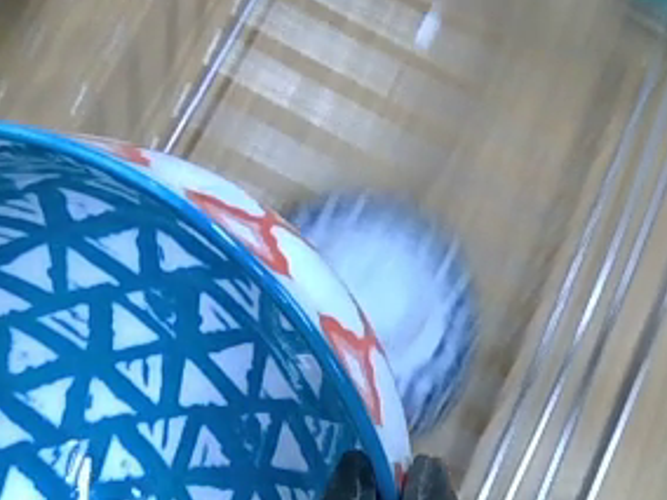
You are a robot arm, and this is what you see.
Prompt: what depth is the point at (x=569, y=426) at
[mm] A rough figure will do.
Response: 435 millimetres

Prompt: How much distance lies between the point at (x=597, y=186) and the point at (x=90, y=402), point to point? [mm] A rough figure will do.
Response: 354 millimetres

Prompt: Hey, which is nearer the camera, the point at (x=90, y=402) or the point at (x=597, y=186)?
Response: the point at (x=90, y=402)

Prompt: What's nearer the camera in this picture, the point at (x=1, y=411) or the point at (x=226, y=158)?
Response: the point at (x=1, y=411)

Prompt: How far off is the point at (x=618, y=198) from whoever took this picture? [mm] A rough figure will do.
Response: 479 millimetres

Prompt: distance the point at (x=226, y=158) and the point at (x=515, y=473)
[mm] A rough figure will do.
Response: 206 millimetres

